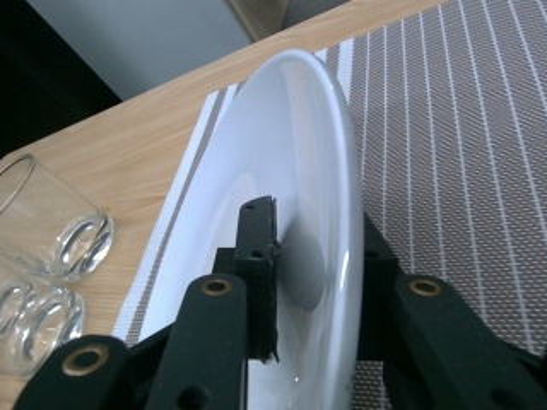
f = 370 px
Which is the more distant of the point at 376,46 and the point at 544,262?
the point at 376,46

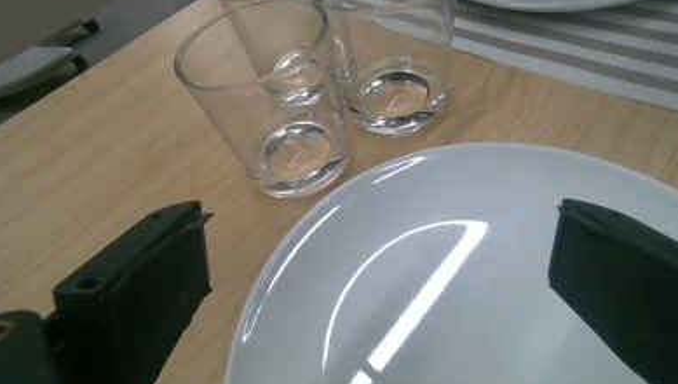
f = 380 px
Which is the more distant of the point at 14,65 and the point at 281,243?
the point at 14,65

